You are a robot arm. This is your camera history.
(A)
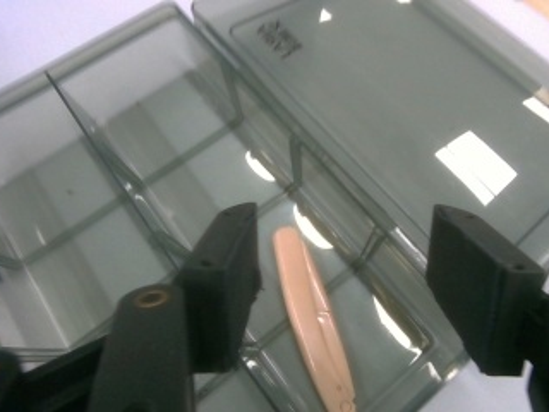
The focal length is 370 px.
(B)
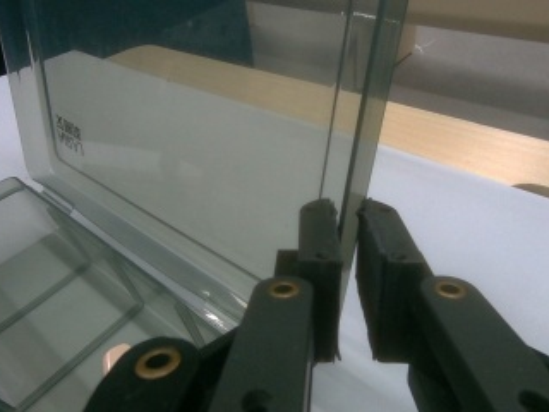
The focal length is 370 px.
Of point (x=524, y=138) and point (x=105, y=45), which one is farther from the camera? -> point (x=524, y=138)
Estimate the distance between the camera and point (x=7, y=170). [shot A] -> 196 mm
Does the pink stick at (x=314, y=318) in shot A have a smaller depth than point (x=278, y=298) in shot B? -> no
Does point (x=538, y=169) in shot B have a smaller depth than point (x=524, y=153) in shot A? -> no
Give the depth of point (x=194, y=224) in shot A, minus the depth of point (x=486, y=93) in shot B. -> -1428 mm
